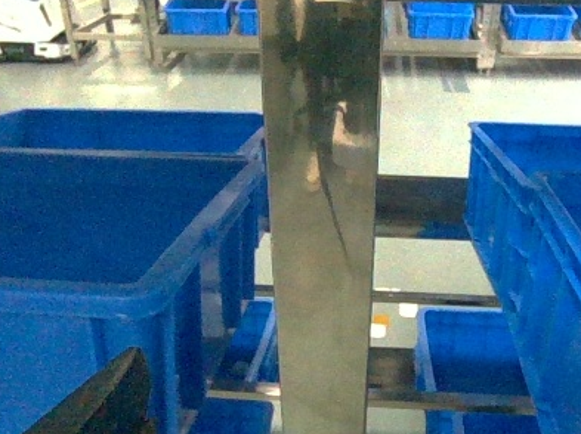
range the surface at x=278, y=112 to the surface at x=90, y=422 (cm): 12.6
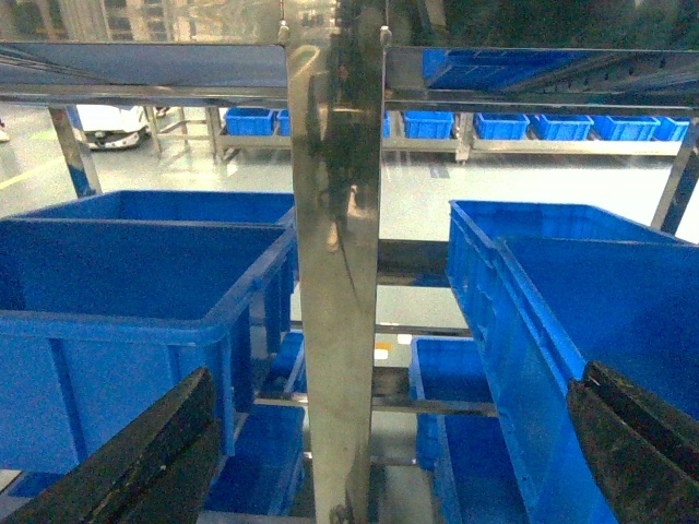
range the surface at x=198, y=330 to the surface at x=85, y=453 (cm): 18.8
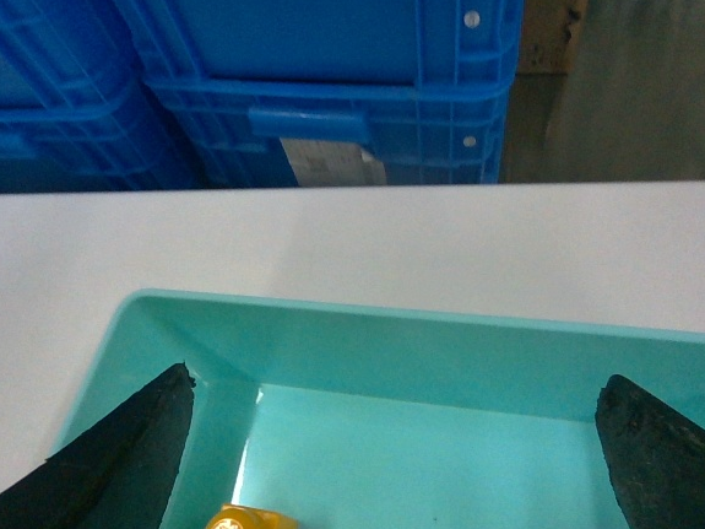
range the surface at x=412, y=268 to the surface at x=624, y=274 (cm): 13.7
